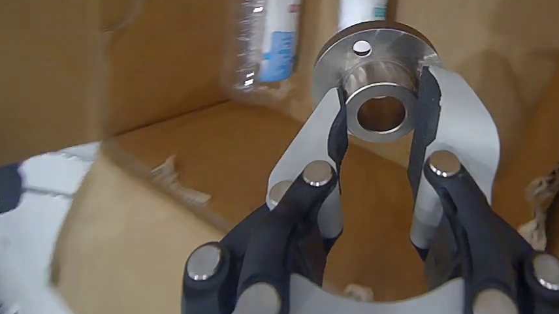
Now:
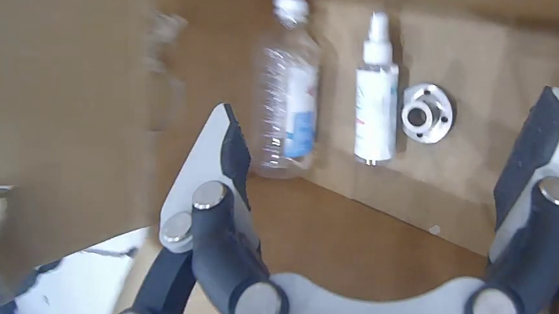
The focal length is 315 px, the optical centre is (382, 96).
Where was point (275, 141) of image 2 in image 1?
[250, 63]
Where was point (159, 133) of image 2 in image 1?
[114, 32]
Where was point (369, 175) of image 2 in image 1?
hidden
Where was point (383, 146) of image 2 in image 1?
hidden
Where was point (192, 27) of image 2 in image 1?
out of view
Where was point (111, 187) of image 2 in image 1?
[58, 86]
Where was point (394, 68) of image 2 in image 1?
out of view
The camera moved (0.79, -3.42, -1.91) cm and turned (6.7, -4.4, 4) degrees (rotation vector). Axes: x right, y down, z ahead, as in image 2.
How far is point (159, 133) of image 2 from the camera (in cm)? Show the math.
In image 1: (114, 32)
Lens distortion: too large to triangulate
Depth by eye ≈ 23.6 cm
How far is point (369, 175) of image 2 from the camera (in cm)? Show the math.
In image 1: hidden, so can't triangulate
Depth by eye ≈ 33.6 cm
